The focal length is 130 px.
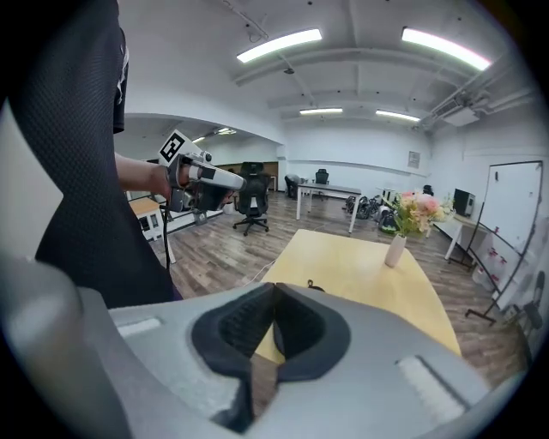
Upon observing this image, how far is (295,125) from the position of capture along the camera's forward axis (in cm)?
491.0

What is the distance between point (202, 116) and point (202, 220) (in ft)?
7.705

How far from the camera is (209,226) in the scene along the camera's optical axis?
8.233ft

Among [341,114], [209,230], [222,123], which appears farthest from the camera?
[341,114]

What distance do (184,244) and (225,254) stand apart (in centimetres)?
81.2

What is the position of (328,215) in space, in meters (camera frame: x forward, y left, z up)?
(3.245, -1.406, 0.096)

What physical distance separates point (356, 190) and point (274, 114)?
4444 millimetres

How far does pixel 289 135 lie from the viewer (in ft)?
17.059

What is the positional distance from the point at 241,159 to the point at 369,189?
605.2 cm

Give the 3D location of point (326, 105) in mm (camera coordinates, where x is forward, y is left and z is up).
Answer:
(3304, -1693, 3777)

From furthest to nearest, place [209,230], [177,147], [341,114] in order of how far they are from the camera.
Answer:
[341,114]
[209,230]
[177,147]

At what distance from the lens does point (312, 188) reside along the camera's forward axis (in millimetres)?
2453

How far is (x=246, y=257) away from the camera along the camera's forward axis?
1652mm

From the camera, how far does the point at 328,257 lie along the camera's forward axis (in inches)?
19.36

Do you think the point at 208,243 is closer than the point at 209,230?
Yes

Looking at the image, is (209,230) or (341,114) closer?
(209,230)

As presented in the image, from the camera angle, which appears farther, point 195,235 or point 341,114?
point 341,114

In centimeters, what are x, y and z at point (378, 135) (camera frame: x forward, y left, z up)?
(348.0, -378.3, 306.2)

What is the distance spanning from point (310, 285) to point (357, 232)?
2.504m

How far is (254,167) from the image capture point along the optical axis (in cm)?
173.8

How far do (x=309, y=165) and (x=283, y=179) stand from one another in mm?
1361

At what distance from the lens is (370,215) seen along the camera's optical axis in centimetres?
329.0

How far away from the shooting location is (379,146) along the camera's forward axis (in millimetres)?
3596
